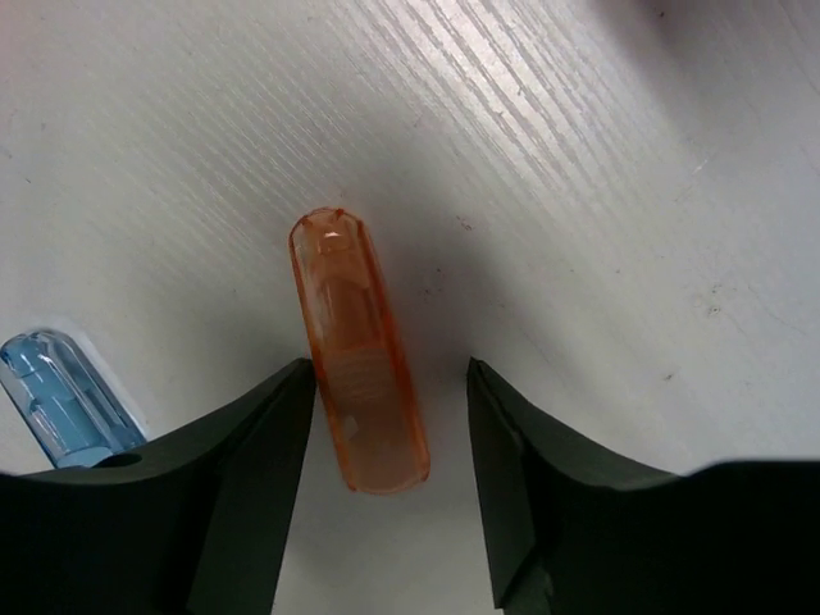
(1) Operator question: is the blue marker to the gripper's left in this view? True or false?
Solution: True.
